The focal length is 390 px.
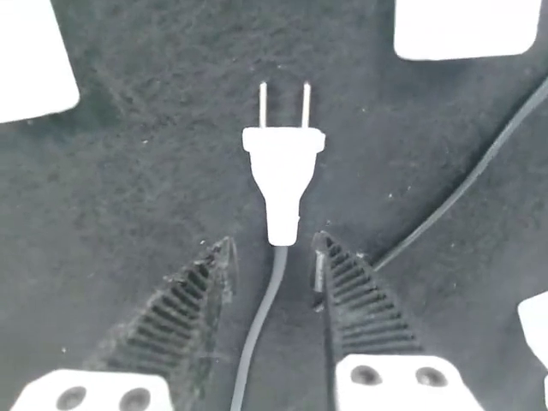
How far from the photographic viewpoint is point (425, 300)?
16.2cm

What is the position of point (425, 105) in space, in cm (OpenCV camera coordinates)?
(5.1, -3.1, 12.6)

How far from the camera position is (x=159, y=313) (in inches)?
3.65

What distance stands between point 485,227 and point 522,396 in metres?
0.113

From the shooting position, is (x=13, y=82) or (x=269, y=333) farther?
(x=269, y=333)

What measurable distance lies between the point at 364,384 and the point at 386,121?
8.2 centimetres

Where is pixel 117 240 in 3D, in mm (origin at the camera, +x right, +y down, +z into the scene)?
(-53, 14, 136)

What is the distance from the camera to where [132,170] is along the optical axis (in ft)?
0.413

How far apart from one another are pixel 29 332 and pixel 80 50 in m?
0.109

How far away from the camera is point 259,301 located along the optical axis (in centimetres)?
15.4

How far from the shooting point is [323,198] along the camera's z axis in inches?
5.39

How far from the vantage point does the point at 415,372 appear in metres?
0.076

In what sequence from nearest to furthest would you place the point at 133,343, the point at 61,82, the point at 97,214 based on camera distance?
the point at 133,343
the point at 61,82
the point at 97,214

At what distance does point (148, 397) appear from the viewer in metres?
0.072

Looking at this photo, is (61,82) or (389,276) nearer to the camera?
(61,82)

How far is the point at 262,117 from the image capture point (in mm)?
121

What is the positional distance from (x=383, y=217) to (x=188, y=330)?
84mm

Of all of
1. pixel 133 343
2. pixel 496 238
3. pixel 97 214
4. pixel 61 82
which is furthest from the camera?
pixel 496 238

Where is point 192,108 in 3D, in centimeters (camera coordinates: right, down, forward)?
(-2.4, -2.8, 11.9)

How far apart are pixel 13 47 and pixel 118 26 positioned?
0.027m

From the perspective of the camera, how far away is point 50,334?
5.96 inches

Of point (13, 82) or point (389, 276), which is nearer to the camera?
point (13, 82)
